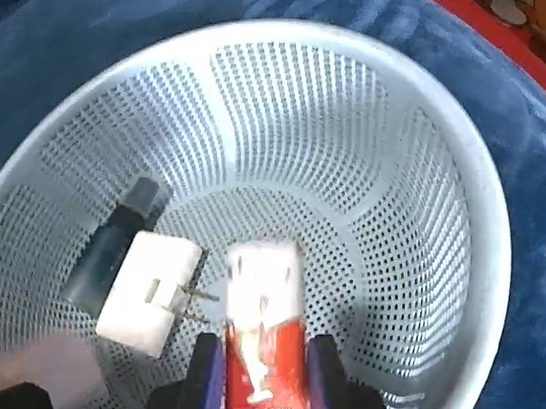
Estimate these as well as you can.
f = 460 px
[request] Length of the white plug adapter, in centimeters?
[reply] 6.6 cm
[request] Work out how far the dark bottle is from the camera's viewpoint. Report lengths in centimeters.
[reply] 25.7 cm
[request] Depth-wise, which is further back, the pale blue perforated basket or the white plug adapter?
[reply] the white plug adapter
